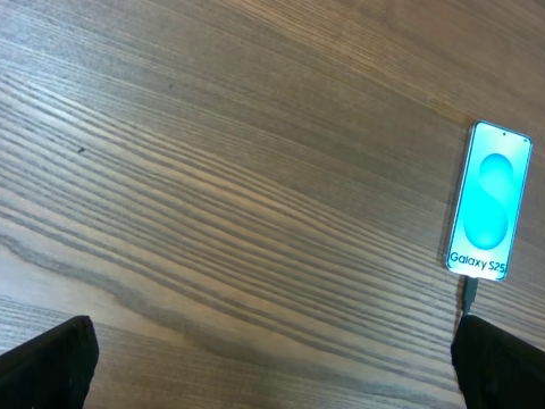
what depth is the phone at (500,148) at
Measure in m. Depth: 0.354 m.
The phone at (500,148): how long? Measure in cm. My estimate is 14.6 cm.
